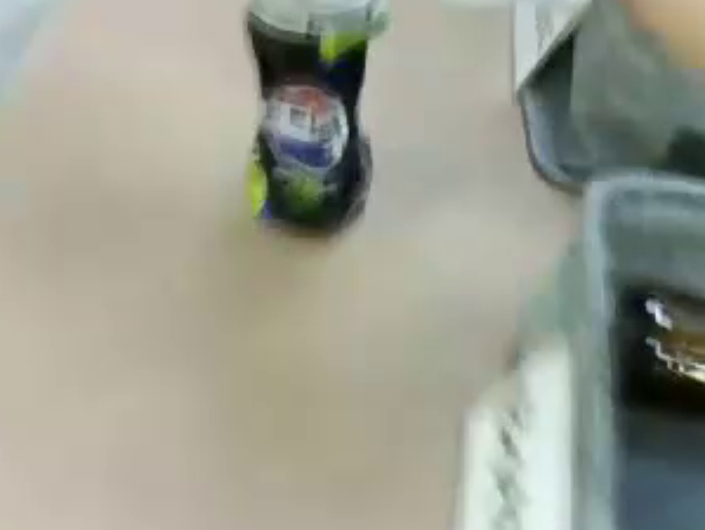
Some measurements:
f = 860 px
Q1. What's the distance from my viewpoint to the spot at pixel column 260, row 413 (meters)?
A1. Roughly 0.350 m.

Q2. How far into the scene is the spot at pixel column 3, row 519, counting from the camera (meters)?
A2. Roughly 0.308 m.

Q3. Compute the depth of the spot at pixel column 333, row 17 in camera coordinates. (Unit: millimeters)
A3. Roughly 318 mm.

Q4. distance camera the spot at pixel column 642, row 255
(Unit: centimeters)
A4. Roughly 37.8 cm.

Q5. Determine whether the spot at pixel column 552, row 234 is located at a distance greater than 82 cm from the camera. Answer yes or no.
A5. No.

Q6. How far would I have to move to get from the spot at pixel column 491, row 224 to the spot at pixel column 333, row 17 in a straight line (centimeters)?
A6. Roughly 15.5 cm.

